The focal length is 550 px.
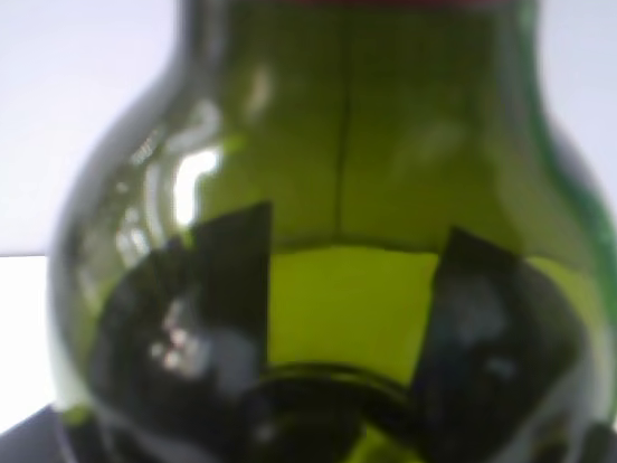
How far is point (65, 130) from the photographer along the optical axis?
317mm

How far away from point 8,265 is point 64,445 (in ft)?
1.00

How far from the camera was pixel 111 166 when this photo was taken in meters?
0.35

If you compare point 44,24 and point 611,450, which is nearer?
point 611,450

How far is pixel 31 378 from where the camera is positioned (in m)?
0.27

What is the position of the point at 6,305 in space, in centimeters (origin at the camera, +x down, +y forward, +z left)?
(4.2, 30.9, 17.0)

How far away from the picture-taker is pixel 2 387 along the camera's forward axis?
26.1cm

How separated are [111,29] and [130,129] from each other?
0.08 meters

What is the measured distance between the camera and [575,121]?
33.6 centimetres

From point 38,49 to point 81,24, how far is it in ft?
0.09

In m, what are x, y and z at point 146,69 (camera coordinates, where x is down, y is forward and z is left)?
(-0.089, 0.300, 0.089)

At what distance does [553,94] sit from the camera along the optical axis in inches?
12.80

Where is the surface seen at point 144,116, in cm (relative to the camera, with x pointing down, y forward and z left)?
(-7.5, 35.6, 10.7)

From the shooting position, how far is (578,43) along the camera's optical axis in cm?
30.8

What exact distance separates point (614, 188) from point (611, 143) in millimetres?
35

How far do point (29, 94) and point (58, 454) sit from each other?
281mm

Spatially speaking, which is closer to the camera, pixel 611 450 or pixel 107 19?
pixel 611 450

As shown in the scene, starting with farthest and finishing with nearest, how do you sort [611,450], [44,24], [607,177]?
[607,177] > [44,24] > [611,450]

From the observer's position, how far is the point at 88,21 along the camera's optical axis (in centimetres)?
28.2

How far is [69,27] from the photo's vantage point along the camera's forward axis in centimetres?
28.3

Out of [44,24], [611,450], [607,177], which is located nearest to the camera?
[611,450]
